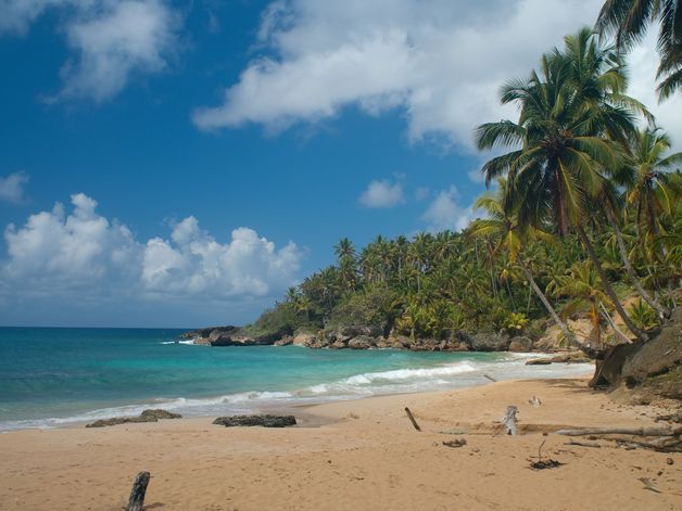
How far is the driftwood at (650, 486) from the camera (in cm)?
706.6
